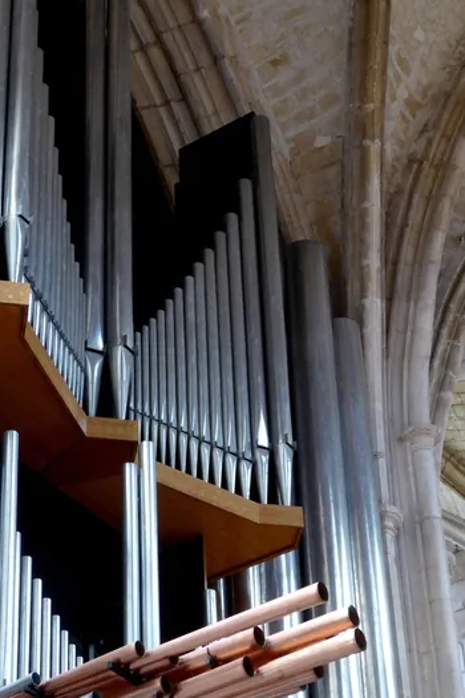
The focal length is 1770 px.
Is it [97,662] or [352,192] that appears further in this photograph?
[352,192]

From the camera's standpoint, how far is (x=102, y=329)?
25.3 feet

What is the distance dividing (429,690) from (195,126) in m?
3.67

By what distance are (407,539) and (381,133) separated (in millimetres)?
2592

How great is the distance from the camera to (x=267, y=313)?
29.1 ft

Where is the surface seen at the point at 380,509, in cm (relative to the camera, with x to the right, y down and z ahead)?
(79, 85, 936)

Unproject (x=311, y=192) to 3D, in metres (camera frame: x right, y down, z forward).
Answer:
(0.48, -0.95, 10.76)

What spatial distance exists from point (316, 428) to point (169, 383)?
1.17 m

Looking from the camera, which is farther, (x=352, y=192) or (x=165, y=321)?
(x=352, y=192)

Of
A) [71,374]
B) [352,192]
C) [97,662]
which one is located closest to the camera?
[97,662]

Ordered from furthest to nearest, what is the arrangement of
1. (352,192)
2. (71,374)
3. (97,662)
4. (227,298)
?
(352,192), (227,298), (71,374), (97,662)

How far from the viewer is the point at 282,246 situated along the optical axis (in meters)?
10.3

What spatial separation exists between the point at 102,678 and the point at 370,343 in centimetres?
501

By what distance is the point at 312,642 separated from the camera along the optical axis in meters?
5.35

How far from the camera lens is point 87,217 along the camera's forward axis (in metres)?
8.13

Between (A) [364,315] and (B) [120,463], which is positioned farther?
(A) [364,315]

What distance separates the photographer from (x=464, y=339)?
429 inches

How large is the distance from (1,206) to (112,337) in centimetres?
92

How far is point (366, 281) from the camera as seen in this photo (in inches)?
403

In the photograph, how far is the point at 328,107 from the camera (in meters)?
10.8

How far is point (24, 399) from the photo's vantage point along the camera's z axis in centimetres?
717

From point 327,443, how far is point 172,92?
282 cm

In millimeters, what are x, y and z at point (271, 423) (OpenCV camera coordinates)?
(187, 355, 8417)
